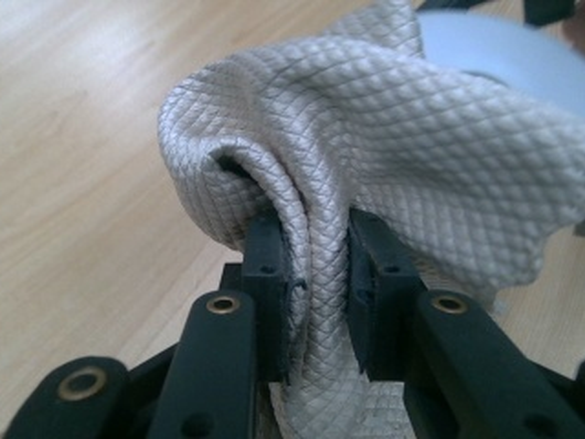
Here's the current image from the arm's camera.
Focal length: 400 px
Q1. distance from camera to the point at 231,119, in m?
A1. The camera is 0.097 meters from the point at 231,119.

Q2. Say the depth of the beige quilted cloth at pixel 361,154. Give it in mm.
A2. Looks like 91 millimeters.

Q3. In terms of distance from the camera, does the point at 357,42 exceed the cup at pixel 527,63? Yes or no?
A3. no

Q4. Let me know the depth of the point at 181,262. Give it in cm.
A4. About 21.4 centimeters.

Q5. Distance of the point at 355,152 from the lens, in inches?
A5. 3.6 inches, roughly.

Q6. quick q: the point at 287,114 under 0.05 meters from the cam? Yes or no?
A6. no

